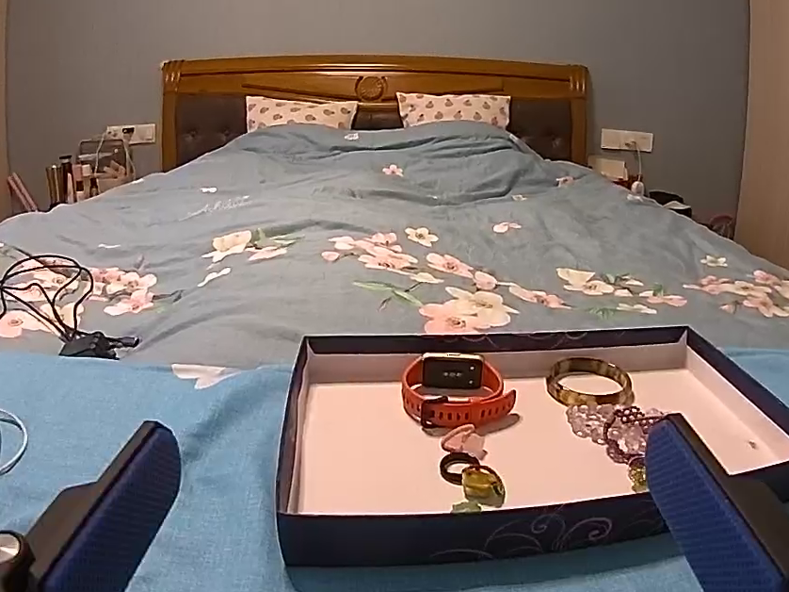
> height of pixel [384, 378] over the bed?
It's 0.0 cm up.
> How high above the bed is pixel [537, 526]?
It's 2.0 cm up.
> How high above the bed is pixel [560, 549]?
Its height is 0.0 cm.
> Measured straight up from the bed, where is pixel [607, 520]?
It's 1.8 cm up.
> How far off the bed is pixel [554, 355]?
It's 1.6 cm up.
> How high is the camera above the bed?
The camera is at 19.4 cm.
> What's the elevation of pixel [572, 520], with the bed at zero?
Its height is 2.1 cm.
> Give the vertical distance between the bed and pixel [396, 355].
Its height is 1.9 cm.
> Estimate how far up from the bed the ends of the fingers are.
The tips are 12.5 cm up.
